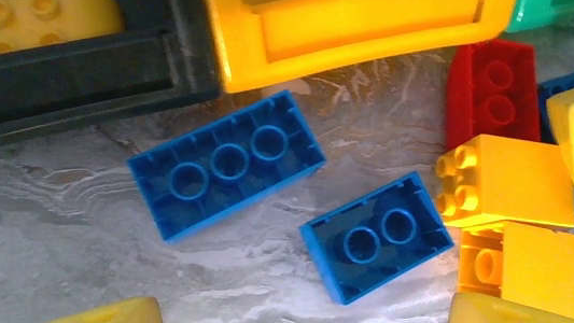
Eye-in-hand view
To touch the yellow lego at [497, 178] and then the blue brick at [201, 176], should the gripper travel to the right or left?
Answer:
left
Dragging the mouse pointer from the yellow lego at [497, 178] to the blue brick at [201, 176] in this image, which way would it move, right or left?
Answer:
left
